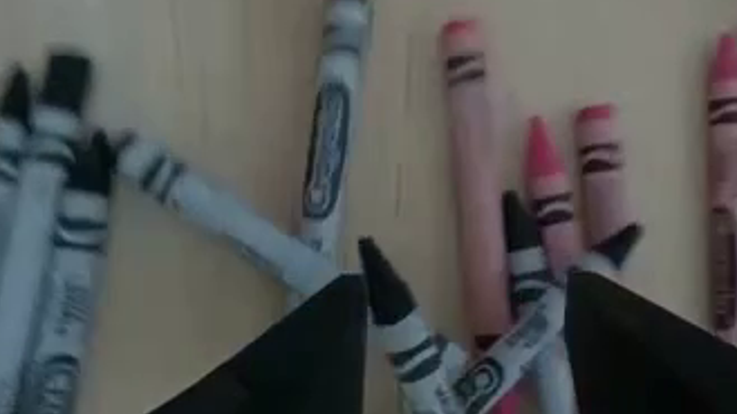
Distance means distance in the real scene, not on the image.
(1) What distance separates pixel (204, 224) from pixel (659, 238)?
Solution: It's about 10.4 cm.
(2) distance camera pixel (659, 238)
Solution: The depth is 17.0 cm.
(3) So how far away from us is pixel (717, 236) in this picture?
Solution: Maybe 17.0 cm.
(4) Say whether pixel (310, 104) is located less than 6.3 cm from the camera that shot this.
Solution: No.
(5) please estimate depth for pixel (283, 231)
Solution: The camera is 15.3 cm from pixel (283, 231).
